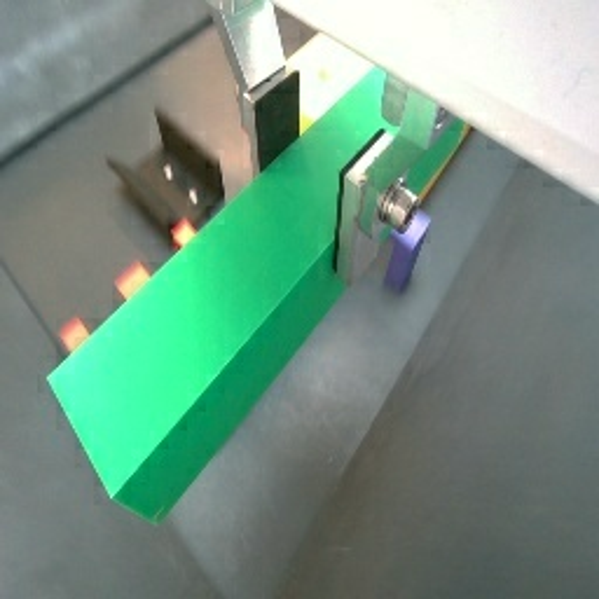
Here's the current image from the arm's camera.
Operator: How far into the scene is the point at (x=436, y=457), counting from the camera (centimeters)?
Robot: 27.6 cm
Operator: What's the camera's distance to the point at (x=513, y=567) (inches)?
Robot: 7.8 in
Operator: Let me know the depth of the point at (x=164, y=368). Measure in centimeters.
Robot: 10.9 cm
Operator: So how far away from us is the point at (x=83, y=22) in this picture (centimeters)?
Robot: 53.9 cm
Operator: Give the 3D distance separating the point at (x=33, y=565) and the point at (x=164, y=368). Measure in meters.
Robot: 0.217 m
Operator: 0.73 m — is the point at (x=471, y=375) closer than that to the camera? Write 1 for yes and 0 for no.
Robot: 1
